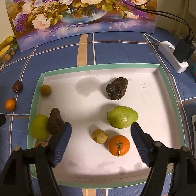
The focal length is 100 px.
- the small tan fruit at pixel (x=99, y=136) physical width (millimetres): 27
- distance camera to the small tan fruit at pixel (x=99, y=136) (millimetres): 153
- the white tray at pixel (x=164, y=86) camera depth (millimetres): 201
